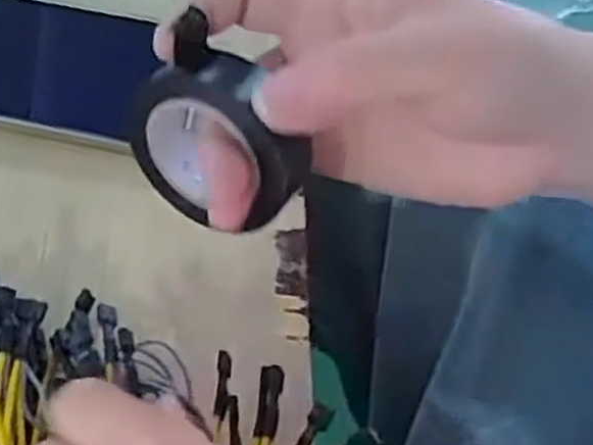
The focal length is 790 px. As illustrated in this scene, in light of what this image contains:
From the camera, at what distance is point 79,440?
0.222 m

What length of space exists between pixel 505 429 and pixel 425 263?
0.268ft

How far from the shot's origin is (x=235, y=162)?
0.800 ft

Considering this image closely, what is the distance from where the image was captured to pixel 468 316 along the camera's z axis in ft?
1.325

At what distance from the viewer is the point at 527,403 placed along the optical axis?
405 mm

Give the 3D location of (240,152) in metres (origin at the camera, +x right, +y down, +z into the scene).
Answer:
(-0.018, -0.022, 0.245)

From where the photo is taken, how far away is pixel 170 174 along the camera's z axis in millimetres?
276

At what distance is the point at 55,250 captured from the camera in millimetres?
337

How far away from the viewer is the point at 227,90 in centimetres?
24.7

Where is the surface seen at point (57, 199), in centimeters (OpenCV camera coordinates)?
(-10.8, -1.0, 34.6)

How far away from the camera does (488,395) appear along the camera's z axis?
401 mm

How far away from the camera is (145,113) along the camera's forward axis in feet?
0.865

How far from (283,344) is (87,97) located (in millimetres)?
143

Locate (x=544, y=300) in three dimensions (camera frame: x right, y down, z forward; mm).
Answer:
(112, 36, 411)
